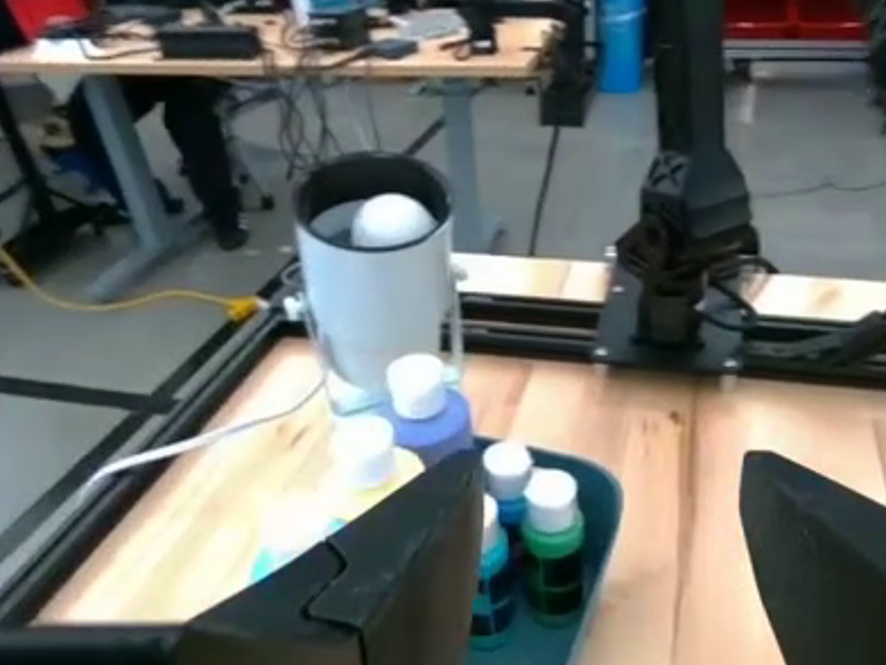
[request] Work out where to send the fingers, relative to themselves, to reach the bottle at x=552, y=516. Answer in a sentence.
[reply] For the tool tip to get to the bottle at x=552, y=516, move it 1 cm to the left, 15 cm down and 24 cm forward.
